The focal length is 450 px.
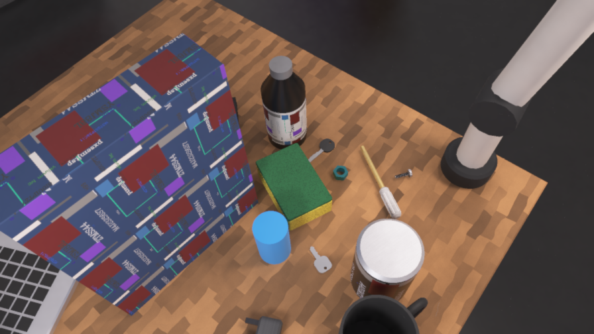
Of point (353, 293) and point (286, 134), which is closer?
point (353, 293)

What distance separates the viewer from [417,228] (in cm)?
61.3

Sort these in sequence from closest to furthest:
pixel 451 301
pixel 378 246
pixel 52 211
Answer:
pixel 52 211 → pixel 378 246 → pixel 451 301

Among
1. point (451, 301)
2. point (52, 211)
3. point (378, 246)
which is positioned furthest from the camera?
point (451, 301)

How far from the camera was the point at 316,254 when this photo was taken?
0.596m

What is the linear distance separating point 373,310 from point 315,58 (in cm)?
45.5

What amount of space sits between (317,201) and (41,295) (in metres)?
0.375

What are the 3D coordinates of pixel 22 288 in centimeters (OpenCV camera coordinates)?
(-35.7, 15.8, 57.8)

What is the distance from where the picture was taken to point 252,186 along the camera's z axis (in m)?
0.595

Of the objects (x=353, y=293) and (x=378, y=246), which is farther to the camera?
(x=353, y=293)

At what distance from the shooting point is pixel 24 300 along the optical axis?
568mm

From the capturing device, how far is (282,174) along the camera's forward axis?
621 mm

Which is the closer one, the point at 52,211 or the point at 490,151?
the point at 52,211

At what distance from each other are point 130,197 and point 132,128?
0.271 feet

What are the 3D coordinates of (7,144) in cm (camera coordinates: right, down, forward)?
(-46.4, -3.6, 71.4)

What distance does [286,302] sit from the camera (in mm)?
567

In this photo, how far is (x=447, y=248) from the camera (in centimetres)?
59.6

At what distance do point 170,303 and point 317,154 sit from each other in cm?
29.5

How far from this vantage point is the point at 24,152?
360mm

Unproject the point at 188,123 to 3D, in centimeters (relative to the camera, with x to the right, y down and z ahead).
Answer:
(-10.2, -4.1, 41.7)

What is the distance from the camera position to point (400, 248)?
0.484m

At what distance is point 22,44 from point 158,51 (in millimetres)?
1709

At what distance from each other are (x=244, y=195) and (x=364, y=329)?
22.7 cm
